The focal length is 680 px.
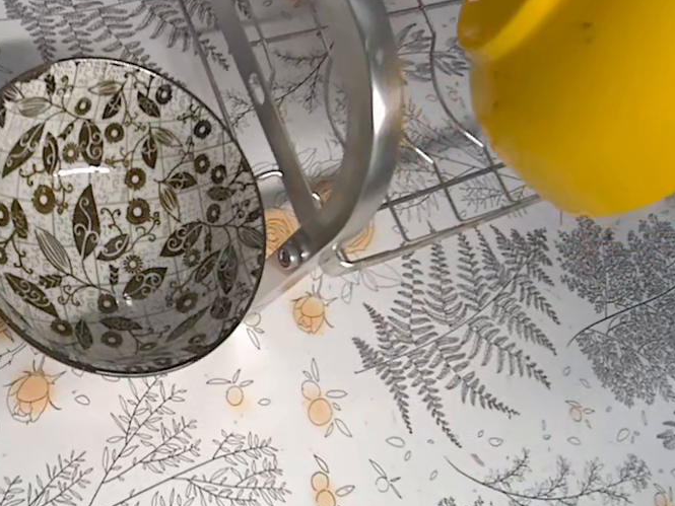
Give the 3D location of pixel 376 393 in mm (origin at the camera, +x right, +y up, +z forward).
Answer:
(15, -64, 347)

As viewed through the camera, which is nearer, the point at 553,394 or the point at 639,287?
the point at 553,394

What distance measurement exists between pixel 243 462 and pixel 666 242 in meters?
0.334

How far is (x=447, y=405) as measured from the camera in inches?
14.51

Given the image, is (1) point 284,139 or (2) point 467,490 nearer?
(1) point 284,139

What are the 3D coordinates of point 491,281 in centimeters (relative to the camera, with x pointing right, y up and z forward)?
(7.6, -1.6, 41.8)

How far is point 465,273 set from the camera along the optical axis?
409 mm

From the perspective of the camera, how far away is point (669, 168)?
9.12 inches

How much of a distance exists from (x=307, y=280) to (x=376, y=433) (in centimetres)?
7.5

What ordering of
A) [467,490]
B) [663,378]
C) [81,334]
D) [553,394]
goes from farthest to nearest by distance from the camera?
[663,378]
[553,394]
[467,490]
[81,334]

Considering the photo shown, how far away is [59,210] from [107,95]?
0.049 meters

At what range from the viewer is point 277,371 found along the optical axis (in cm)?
32.0

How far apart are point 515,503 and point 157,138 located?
0.790 ft

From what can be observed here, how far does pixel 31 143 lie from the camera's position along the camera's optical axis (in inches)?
10.12

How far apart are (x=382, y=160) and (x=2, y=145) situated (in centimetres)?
13.6

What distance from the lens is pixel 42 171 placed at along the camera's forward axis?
26.5 cm

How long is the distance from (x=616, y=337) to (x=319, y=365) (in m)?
0.201

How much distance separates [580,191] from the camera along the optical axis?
0.805 feet

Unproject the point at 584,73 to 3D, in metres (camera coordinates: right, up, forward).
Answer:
(0.063, 0.046, 0.227)

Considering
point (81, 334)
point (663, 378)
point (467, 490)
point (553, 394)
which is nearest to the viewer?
point (81, 334)

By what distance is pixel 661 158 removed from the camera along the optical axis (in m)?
0.229

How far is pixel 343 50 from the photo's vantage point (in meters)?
0.214
